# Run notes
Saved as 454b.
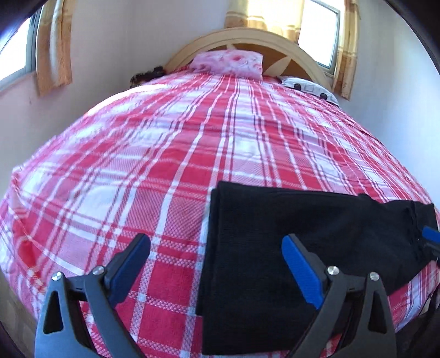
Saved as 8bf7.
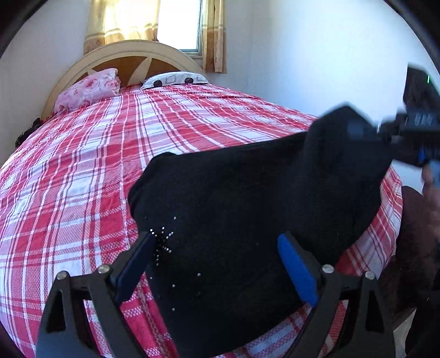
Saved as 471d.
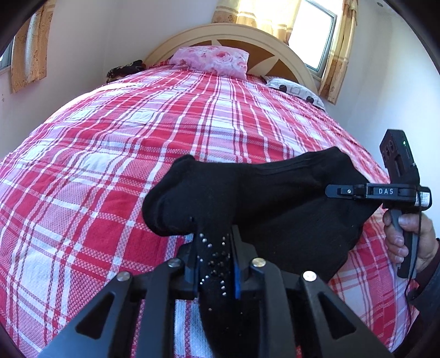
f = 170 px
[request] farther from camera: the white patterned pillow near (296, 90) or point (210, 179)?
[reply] The white patterned pillow near (296, 90)
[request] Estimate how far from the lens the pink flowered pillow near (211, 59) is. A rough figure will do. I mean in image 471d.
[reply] 88 centimetres
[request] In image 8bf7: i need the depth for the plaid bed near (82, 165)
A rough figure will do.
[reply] 25 centimetres
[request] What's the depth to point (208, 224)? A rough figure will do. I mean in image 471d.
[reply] 9 centimetres
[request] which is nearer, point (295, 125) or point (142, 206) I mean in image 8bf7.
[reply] Point (142, 206)
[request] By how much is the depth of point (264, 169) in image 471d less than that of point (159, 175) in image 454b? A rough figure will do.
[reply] 3 centimetres
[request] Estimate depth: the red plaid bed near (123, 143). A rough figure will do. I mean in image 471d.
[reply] 22 centimetres
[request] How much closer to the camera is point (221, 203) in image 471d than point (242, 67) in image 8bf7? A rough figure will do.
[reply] 159 centimetres
